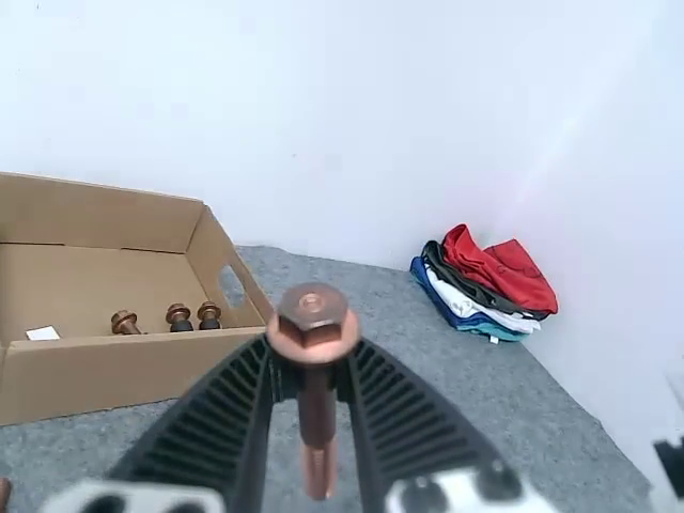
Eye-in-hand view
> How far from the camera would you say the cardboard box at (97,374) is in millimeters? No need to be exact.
303 mm.
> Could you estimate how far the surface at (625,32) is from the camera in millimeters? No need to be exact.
687 mm.
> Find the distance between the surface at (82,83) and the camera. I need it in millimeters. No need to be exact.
425 mm.
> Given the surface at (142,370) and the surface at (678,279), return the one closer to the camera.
The surface at (142,370).
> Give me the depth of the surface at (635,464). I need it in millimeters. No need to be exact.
625 mm.
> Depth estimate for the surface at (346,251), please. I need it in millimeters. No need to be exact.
700 mm.
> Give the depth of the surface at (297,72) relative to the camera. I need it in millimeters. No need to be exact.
508 mm.
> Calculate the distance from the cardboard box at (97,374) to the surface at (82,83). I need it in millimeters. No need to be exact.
267 mm.
